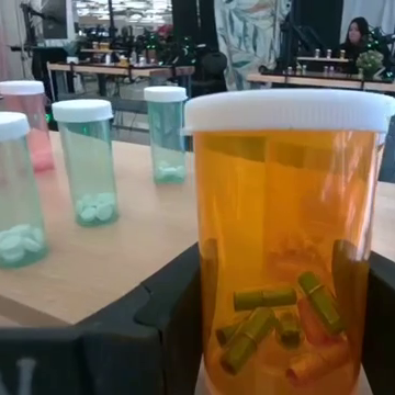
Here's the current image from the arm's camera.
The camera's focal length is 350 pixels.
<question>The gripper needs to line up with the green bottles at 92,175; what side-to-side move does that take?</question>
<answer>left 8.9 cm</answer>
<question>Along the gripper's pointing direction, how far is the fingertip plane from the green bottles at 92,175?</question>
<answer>8.0 cm</answer>
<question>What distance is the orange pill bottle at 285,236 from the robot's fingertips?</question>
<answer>3.8 cm</answer>
